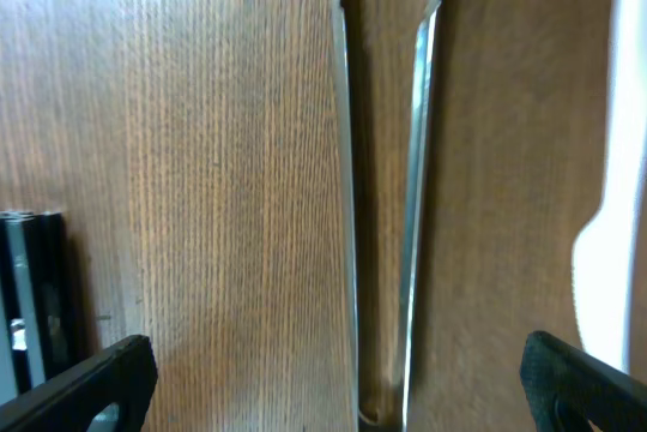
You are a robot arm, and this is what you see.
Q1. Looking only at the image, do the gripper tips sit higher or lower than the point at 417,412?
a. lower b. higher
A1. b.

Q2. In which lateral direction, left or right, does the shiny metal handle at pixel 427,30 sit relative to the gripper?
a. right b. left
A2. a.

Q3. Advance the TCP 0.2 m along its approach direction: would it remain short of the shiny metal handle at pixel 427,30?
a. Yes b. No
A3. b.

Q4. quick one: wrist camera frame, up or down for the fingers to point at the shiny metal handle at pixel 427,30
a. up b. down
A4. a.

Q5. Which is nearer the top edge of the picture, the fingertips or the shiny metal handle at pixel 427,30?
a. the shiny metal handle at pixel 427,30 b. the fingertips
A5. a.

